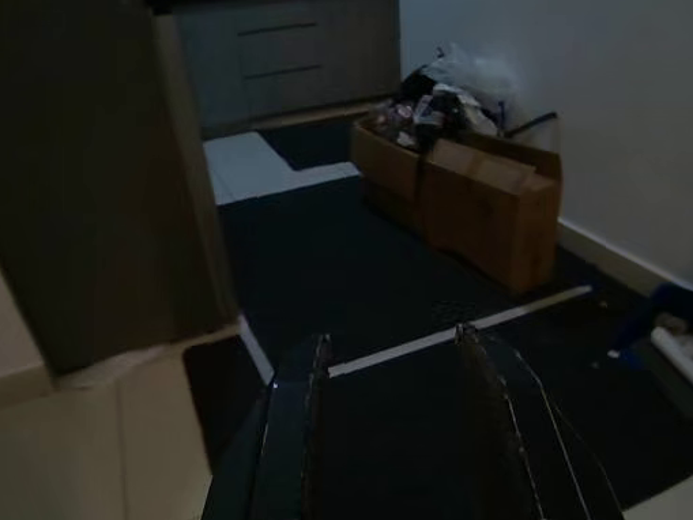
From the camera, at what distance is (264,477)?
0.070 meters

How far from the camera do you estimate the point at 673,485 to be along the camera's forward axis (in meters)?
1.018

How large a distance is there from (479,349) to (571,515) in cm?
3.5

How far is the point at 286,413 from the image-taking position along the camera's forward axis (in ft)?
0.267

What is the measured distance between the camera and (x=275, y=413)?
8.1 centimetres

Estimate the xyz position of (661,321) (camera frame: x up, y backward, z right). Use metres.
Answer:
(-0.156, -1.390, 0.789)

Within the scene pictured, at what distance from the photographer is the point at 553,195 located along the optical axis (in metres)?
1.486

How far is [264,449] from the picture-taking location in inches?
2.90

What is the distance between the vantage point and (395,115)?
1.952 metres

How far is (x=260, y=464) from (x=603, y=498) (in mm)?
44

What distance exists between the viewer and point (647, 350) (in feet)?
4.251

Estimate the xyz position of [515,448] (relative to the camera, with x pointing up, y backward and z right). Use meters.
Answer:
(-0.026, -0.076, 0.023)

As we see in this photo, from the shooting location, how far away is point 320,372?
96 mm

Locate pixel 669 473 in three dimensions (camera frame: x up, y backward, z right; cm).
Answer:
(-40.5, -104.1, 61.2)
